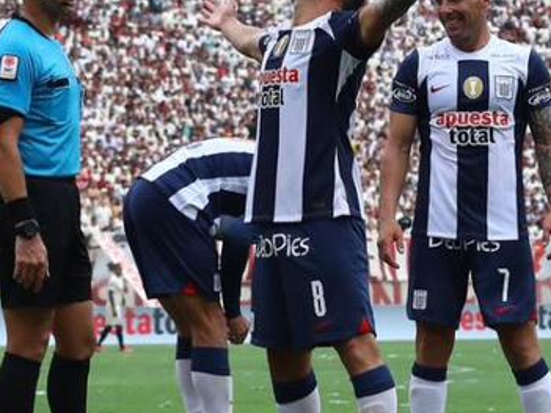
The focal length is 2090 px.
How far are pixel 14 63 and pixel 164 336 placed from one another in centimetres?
2847

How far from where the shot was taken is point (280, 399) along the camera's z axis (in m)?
8.91

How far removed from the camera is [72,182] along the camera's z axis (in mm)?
9518

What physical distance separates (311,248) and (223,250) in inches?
109

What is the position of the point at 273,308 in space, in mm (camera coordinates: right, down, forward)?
(-7, 426, 8739)

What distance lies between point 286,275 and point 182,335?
323 centimetres

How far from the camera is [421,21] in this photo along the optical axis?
53645 millimetres

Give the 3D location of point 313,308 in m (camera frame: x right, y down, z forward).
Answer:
(0.15, 0.42, 8.59)

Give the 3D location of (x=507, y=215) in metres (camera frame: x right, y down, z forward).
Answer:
(1.07, 0.04, 9.58)

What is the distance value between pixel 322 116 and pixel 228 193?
2720mm

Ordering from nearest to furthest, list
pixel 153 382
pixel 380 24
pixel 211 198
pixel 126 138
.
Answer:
1. pixel 380 24
2. pixel 211 198
3. pixel 153 382
4. pixel 126 138

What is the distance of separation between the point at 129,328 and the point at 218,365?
25.9 m

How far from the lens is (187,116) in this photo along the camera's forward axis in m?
45.3

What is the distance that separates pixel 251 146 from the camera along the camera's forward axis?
11363mm

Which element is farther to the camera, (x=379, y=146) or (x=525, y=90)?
(x=379, y=146)

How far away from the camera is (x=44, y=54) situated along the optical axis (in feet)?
30.6

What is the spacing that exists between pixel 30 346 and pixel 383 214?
5.54ft

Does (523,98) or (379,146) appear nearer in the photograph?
(523,98)

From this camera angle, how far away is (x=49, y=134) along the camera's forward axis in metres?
9.36

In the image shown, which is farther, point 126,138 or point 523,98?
point 126,138

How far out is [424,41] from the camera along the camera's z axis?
170ft

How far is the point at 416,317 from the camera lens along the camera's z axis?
9623 millimetres

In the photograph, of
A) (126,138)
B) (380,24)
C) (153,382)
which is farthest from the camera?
(126,138)
